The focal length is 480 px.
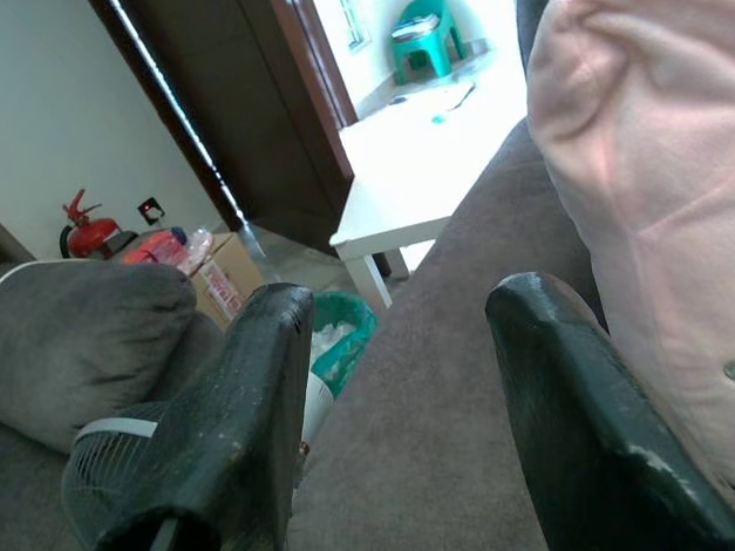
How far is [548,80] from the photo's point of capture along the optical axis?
0.226m

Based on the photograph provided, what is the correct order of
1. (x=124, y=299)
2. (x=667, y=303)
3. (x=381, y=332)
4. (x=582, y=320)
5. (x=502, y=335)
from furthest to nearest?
(x=124, y=299), (x=381, y=332), (x=667, y=303), (x=502, y=335), (x=582, y=320)

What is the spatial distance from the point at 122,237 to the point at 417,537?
1.314 m

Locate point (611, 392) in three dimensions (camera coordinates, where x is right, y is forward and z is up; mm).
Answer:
(32, 63, -15)

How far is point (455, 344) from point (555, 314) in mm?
283

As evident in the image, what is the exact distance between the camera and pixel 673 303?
0.739 ft

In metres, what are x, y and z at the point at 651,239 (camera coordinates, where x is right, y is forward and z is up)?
(0.134, 0.222, 0.017)

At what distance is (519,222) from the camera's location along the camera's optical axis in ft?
1.525

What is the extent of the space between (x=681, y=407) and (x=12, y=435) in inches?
29.62

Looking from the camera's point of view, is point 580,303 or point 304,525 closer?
point 580,303

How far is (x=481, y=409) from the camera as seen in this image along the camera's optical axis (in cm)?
31.3

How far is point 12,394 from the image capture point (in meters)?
0.617

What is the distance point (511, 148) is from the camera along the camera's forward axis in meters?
0.621

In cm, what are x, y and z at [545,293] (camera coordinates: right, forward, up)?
(3.3, 8.8, -0.3)

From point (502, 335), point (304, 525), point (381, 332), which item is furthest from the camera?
point (381, 332)

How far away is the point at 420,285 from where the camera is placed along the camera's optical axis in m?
0.441

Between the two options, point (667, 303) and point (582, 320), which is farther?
point (667, 303)

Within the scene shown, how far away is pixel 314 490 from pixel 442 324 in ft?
0.505

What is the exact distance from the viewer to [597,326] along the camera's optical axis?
78 mm

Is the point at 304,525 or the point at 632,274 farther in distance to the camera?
the point at 304,525

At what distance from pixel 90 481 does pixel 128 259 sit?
0.566m

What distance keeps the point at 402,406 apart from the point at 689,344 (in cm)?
17.7

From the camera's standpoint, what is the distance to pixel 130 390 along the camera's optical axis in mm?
608
